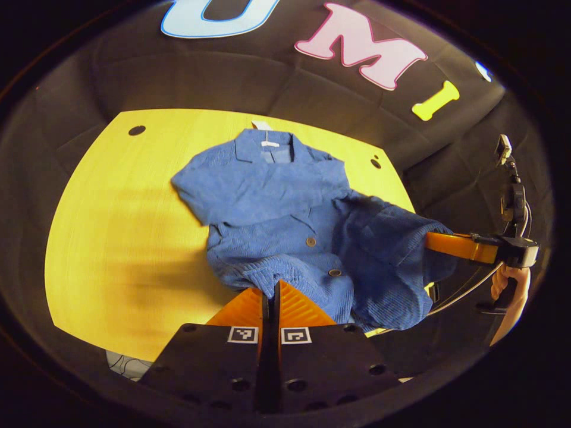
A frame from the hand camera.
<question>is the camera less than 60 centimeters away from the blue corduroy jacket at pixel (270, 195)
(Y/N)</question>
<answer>Y</answer>
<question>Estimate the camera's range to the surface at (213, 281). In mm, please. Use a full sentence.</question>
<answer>From where the picture was taken, the surface at (213, 281) is about 303 millimeters away.</answer>
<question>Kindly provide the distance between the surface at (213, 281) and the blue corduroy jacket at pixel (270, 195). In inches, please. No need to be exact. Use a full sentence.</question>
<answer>The 3D distance between the surface at (213, 281) and the blue corduroy jacket at pixel (270, 195) comes to 9 inches.</answer>
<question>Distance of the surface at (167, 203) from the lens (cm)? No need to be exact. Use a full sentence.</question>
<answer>In camera coordinates, the surface at (167, 203) has a depth of 34 centimeters.</answer>
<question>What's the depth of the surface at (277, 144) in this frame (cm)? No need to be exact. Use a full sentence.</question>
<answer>From the viewpoint of this photo, the surface at (277, 144) is 52 centimeters away.</answer>
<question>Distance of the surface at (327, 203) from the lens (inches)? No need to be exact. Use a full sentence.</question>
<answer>From the viewpoint of this photo, the surface at (327, 203) is 18 inches away.</answer>
